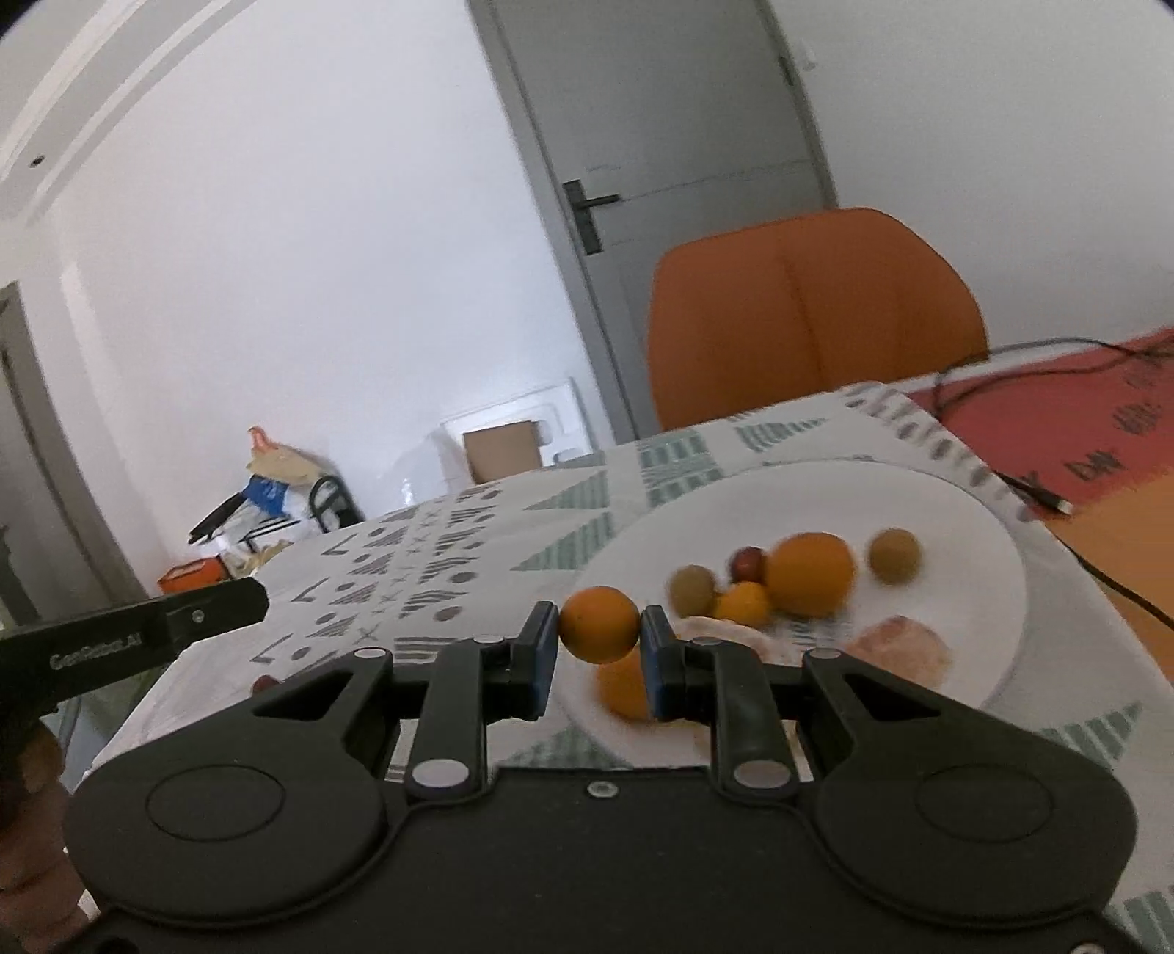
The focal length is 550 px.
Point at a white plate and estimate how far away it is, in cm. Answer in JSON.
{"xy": [968, 591], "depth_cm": 19.4}
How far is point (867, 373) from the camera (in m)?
0.688
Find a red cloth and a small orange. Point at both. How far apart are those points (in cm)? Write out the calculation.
Red cloth: pixel (1037, 425), depth ≈ 32.1 cm
Small orange: pixel (743, 604), depth ≈ 23.7 cm
Difference across the image ≈ 28.7 cm
Depth difference = 32.1 - 23.7 = 8.4 cm
Straight-line distance = √(difference across the image² + depth difference²) = √(28.7² + 8.4²) = 29.9 cm
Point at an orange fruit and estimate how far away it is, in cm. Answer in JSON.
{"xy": [808, 568], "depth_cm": 22.6}
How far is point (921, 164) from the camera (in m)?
0.913
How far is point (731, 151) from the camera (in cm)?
140.0
